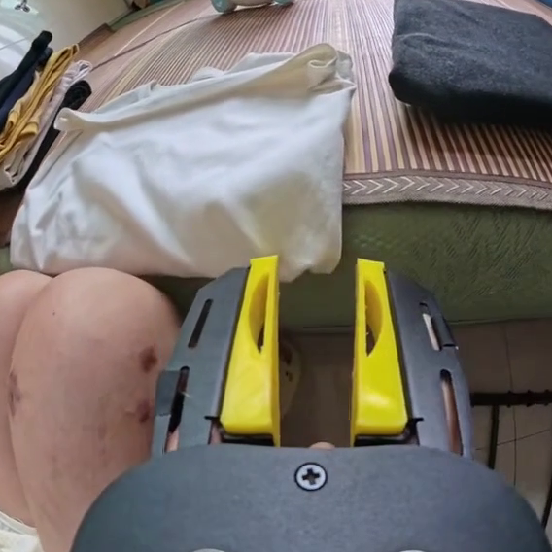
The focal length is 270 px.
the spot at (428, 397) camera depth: 6 cm
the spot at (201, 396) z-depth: 7 cm
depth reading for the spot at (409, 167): 19 cm
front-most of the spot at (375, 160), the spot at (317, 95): The spot at (375, 160)
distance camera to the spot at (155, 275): 26 cm
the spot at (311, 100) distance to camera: 24 cm
